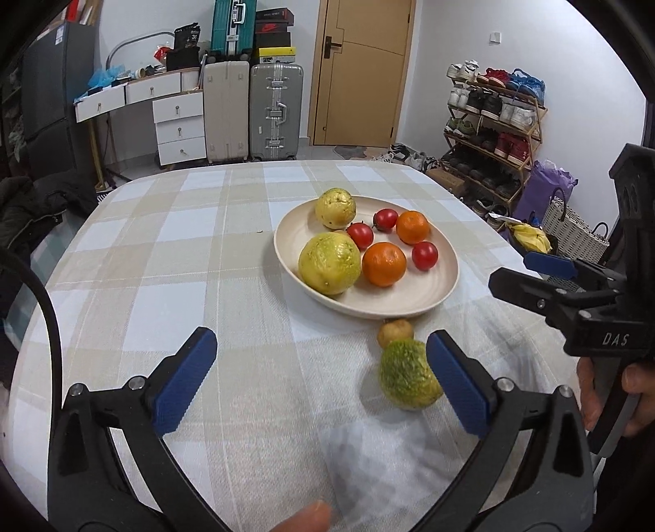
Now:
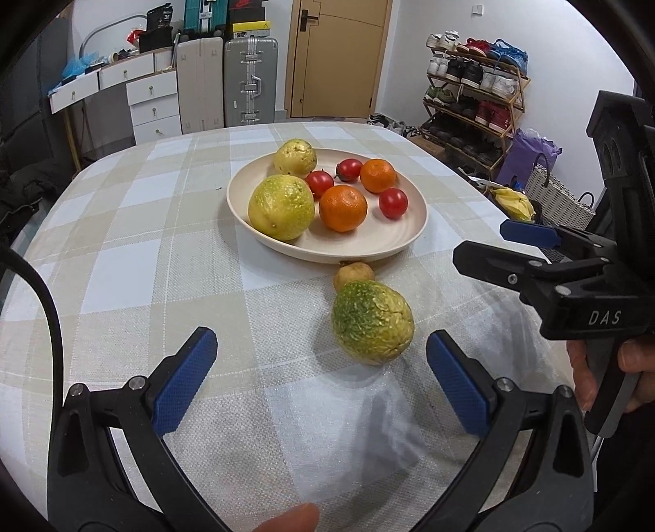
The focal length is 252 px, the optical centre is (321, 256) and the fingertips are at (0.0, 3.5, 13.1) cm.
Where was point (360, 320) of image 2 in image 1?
[407, 376]
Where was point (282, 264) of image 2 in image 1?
[329, 316]
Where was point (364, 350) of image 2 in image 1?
[408, 400]
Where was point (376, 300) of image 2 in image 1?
[420, 359]
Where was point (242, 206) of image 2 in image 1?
[287, 255]
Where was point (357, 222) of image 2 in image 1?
[397, 278]
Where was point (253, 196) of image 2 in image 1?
[305, 252]
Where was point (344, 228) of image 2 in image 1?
[385, 283]
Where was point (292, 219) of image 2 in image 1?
[344, 278]
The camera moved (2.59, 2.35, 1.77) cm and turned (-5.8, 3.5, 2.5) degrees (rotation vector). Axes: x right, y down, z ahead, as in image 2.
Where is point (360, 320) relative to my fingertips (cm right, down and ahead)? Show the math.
Same point in image 1: (407, 376)
Lens distortion: too large to triangulate
Estimated depth ~ 12.3 cm
Right of the camera = (x - centre x) * depth / focal length = (360 - 321) * 12.3 / 252 = 1.9 cm
Down from the camera = (y - centre y) * depth / focal length = (320 - 256) * 12.3 / 252 = 3.1 cm
Offset = (right, down, depth) - fingertips = (1.9, 3.1, 12.3) - (0.0, 3.5, 13.1) = (1.9, -0.4, -0.8) cm
Would closing now pinch that exact spot? maybe
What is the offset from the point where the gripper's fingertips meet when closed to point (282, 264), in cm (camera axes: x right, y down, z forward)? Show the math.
Same point in image 1: (329, 316)
Lens distortion: small
With the camera's turn undone = (329, 316) rotated by (5.8, -3.5, -2.5) degrees = (316, 290)
Disparity in x = 316 - 282 = 34 px
Pixels from centre = 316 - 321 = -5 px
Depth = (focal length * move right - pixels from centre * move ahead) / disparity = (252 * 2.59 - (-5) * 1.77) / 34 = (652.68 - (-8.85)) / 34 = 661.53 / 34 = 19.5 cm
Right of the camera = (x - centre x) * depth / focal length = (282 - 321) * 19.5 / 252 = -3.0 cm
Down from the camera = (y - centre y) * depth / focal length = (264 - 256) * 19.5 / 252 = 0.6 cm
Offset = (right, down, depth) - fingertips = (-3.0, 0.6, 19.5) - (0.0, 3.5, 13.1) = (-3.0, -2.9, 6.4) cm
Would closing now pinch that exact spot? no
